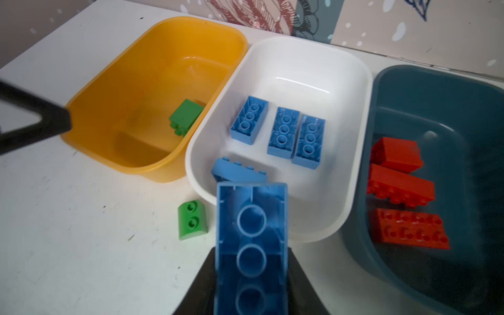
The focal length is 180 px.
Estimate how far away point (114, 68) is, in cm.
24.3
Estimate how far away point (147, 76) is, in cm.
29.2
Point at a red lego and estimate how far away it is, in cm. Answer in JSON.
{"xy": [407, 227], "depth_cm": 18.4}
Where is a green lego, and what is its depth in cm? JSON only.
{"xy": [182, 118], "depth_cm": 23.6}
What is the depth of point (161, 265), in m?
0.19
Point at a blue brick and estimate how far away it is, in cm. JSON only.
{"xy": [247, 124], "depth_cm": 24.3}
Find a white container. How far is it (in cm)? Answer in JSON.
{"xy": [298, 73], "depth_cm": 28.6}
